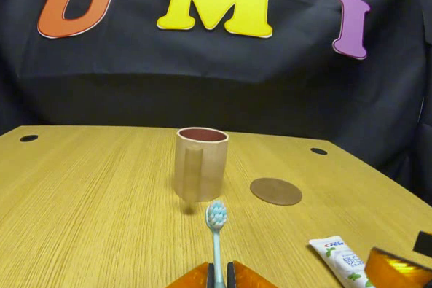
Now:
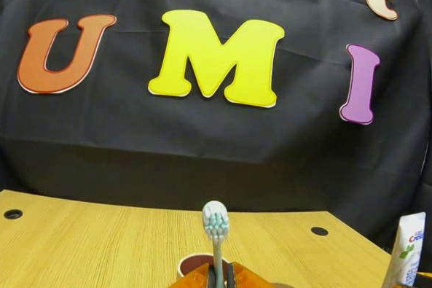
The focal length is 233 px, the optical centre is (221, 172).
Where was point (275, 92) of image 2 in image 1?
[270, 25]
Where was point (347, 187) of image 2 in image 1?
[346, 116]
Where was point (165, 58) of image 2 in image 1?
[171, 1]
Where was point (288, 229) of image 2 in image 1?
[290, 147]
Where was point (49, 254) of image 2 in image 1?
[60, 157]
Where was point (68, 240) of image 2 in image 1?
[80, 148]
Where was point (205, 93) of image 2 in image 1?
[208, 26]
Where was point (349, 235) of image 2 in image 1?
[352, 160]
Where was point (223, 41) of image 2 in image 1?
out of view
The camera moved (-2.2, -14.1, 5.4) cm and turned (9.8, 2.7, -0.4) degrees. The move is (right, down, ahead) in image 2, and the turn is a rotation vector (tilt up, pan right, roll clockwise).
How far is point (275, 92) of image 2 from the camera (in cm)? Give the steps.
In image 1: (270, 25)
Lens distortion: too large to triangulate
Depth: about 56.6 cm
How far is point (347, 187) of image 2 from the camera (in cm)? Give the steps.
In image 1: (346, 116)
Lens distortion: too large to triangulate
Depth: about 68.3 cm
